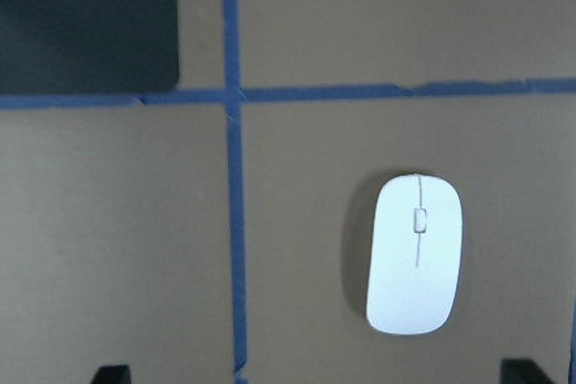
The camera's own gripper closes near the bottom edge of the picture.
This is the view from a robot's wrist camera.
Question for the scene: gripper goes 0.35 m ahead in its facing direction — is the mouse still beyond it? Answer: No.
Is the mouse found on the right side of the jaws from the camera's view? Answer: Yes.
